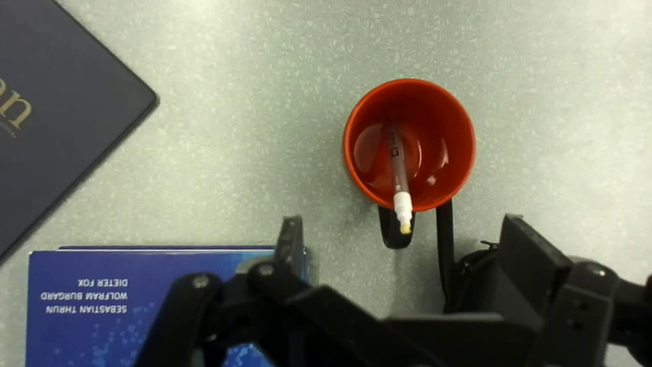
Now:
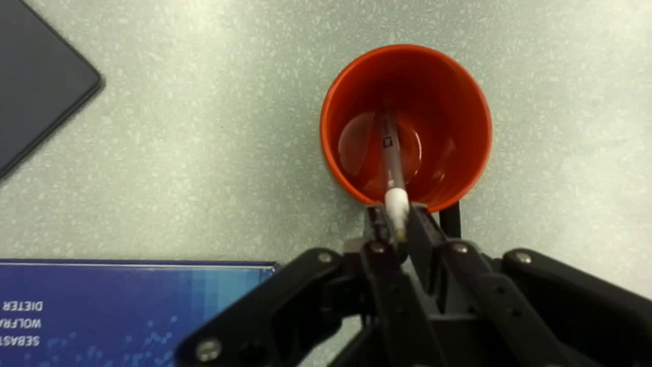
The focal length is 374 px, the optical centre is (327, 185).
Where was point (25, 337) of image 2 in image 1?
[116, 306]
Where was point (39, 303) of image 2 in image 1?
[125, 280]
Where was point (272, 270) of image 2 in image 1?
[303, 253]
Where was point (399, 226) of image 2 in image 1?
[405, 222]
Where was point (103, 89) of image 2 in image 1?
[158, 106]
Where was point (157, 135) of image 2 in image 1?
[203, 143]
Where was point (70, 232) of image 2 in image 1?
[137, 224]
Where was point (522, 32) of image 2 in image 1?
[507, 50]
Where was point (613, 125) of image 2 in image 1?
[582, 128]
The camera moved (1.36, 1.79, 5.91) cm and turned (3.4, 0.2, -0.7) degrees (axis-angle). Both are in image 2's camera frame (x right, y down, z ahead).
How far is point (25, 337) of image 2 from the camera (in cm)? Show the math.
Match in image 1: (116, 306)
Lens distortion: small
Without the rotation = (116, 306) rotated by (-3.4, -0.2, 0.7) degrees = (108, 329)
Parallax in x = 108 − 25 = 83 px
Pixels from centre = 108 − 327 = -219 px
Depth = (focal length × move right − pixels from centre × move ahead) / parallax = (374 × 1.36 − (-219) × 5.91) / 83 = (508.64 − (-1294.29)) / 83 = 1802.93 / 83 = 21.7 cm
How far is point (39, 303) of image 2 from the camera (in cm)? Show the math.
Match in image 1: (125, 280)
Lens distortion: small
Without the rotation = (125, 280) rotated by (-3.4, -0.2, 0.7) degrees = (119, 302)
Parallax in x = 119 − 39 = 80 px
Pixels from centre = 119 − 327 = -208 px
Depth = (focal length × move right − pixels from centre × move ahead) / parallax = (374 × 1.36 − (-208) × 5.91) / 80 = (508.64 − (-1229.28)) / 80 = 1737.92 / 80 = 21.7 cm
